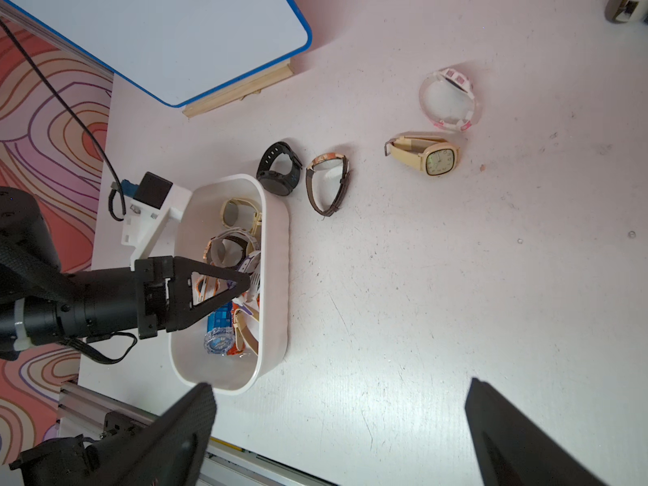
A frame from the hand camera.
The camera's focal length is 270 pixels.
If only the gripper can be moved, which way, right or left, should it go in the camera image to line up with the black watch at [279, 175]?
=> Left.
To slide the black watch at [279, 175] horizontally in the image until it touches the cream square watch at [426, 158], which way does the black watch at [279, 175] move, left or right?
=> Right.
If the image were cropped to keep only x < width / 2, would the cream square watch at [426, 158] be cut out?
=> Yes.
